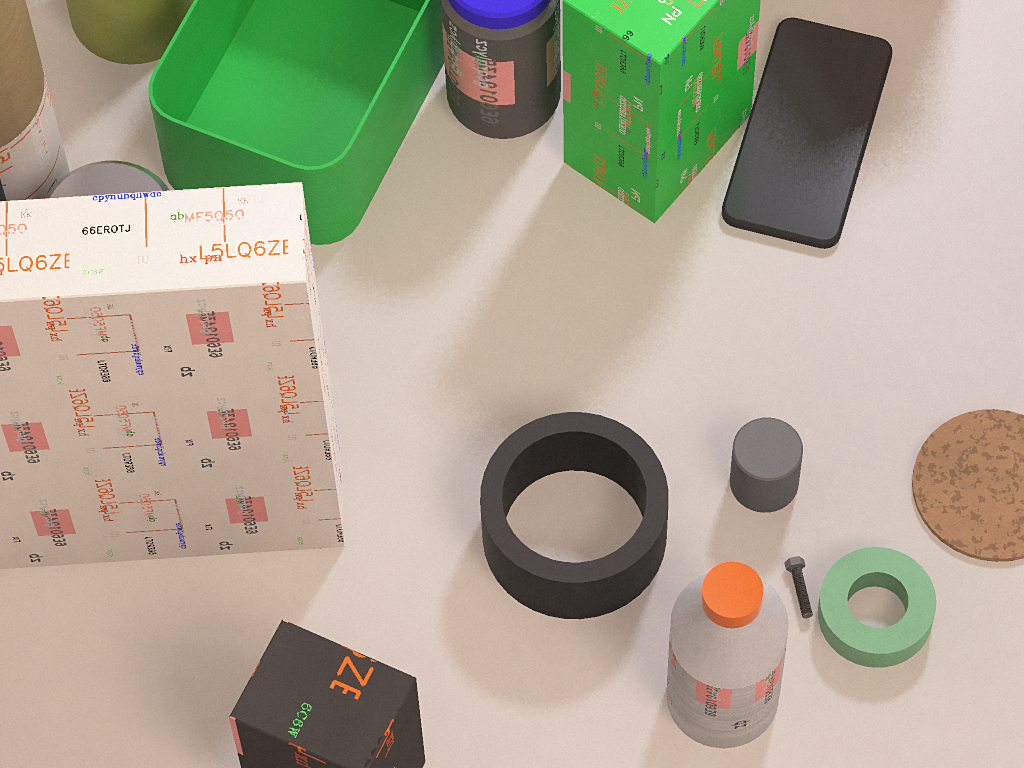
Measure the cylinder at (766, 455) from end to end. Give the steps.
True size ≈ 5.1 cm
Opposite edges: (759, 511), (771, 418)
Apparent size = sqrt((771 - 759)^2 + (511 - 418)^2) = 94 px
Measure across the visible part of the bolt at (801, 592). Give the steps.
True size ≈ 3.4 cm
Opposite edges: (793, 557), (808, 617)
Apparent size = sqrt((808 - 793)^2 + (617 - 557)^2) = 62 px
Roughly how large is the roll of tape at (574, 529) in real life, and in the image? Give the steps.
True size ≈ 10.9 cm
Opposite edges: (574, 412), (574, 618)
Apparent size = 618 - 412 = 206 px
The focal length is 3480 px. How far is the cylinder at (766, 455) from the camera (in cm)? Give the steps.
Distance from the camera = focal length * true size / apparent size = 3480 * 5.1 / 94 = 188.8 cm
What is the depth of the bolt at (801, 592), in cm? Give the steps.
Distance from the camera = focal length * true size / apparent size = 3480 * 3.4 / 62 = 190.8 cm
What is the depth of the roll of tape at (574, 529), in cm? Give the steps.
Distance from the camera = focal length * true size / apparent size = 3480 * 10.9 / 206 = 184.1 cm
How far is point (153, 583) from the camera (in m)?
1.858
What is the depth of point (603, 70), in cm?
185.2
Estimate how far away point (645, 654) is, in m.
1.834
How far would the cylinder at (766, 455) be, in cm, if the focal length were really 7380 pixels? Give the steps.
Distance from the camera = focal length * true size / apparent size = 7380 * 5.1 / 94 = 400.4 cm
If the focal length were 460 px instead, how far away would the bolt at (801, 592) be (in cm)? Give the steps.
Distance from the camera = focal length * true size / apparent size = 460 * 3.4 / 62 = 25.2 cm
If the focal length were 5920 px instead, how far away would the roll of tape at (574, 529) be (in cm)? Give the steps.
Distance from the camera = focal length * true size / apparent size = 5920 * 10.9 / 206 = 313.2 cm
